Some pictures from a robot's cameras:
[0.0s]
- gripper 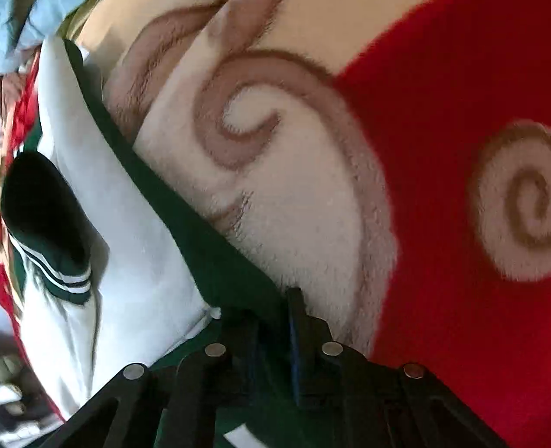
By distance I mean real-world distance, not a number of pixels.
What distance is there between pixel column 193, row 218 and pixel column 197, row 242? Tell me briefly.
Somewhere around 1.3 cm.
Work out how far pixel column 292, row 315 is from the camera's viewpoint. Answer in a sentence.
Its depth is about 9.2 cm.
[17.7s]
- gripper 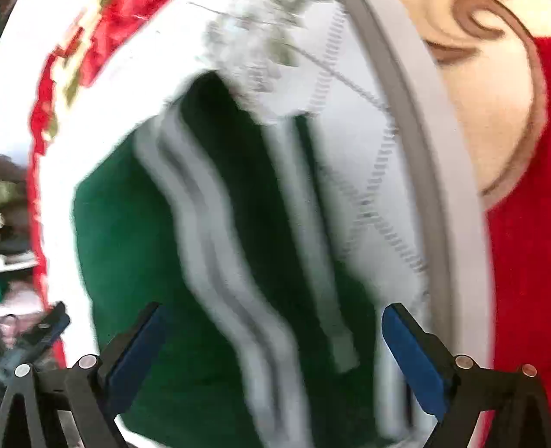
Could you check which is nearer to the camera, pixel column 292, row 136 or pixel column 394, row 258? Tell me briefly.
Pixel column 394, row 258.
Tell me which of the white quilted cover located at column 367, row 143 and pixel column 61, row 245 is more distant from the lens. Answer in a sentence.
Pixel column 61, row 245 lies farther out.
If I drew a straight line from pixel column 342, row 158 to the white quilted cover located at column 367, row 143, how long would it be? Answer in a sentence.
That's roughly 2.2 cm.
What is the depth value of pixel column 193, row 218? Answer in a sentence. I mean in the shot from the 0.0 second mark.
It's roughly 11.6 cm from the lens.
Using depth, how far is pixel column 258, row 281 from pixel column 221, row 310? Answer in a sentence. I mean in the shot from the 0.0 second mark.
It comes to 1.9 cm.
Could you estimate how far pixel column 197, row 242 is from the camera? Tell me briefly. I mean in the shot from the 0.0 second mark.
Maybe 11.0 cm.
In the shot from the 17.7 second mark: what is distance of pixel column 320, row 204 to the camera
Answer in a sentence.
It's about 19.1 cm away.
